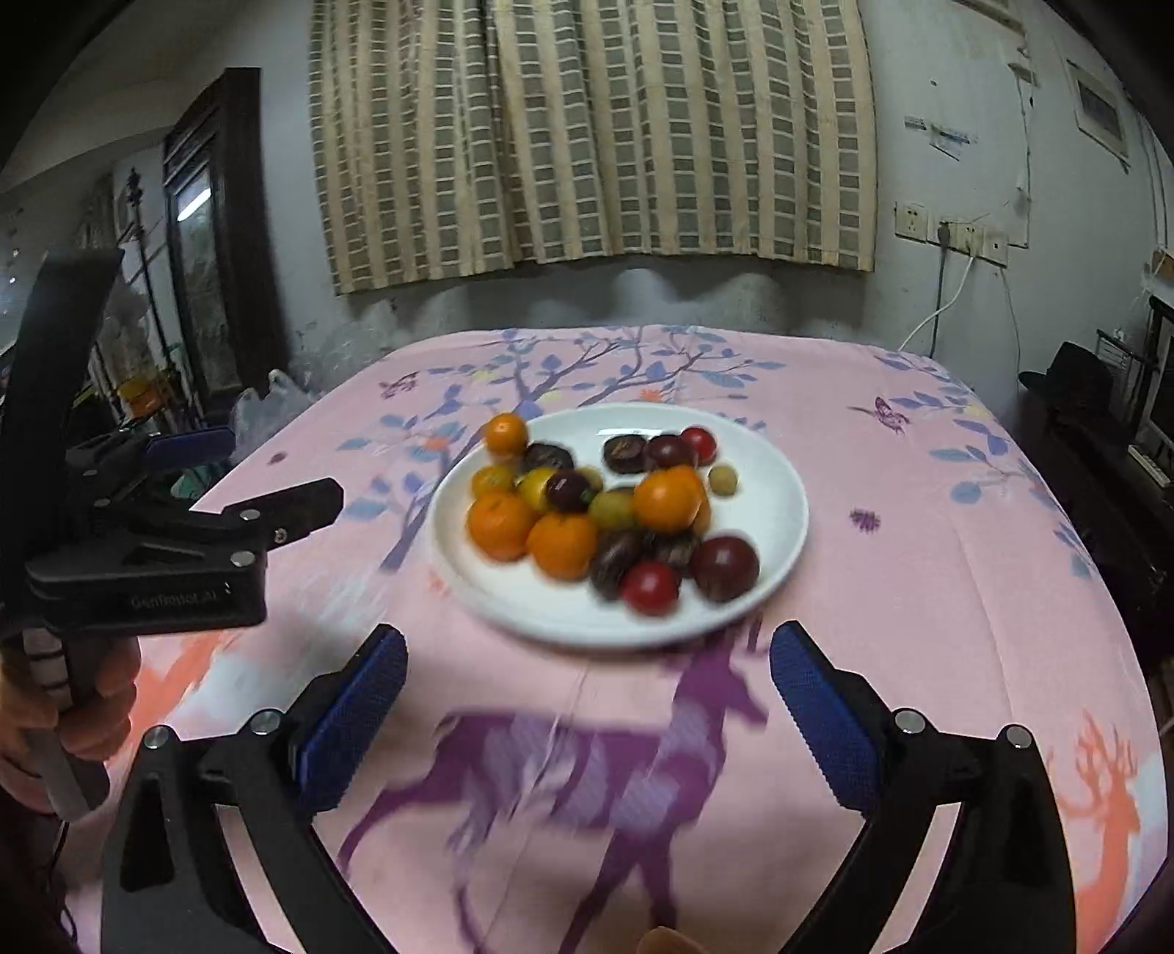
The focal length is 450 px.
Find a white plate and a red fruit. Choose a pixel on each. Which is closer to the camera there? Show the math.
White plate: pixel (495, 584), depth ≈ 27.1 cm
Red fruit: pixel (650, 588), depth ≈ 22.9 cm
Comparison: 22.9 < 27.1
Closer to the camera: red fruit
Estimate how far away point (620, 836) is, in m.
0.15
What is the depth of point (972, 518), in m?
0.26
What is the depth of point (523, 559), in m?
0.29
